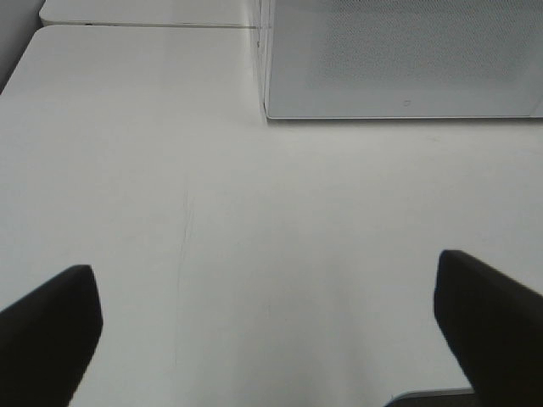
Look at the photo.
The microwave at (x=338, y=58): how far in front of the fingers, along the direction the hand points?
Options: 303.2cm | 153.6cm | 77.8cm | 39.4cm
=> 39.4cm
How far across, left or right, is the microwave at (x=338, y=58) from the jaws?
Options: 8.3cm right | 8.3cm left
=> 8.3cm right
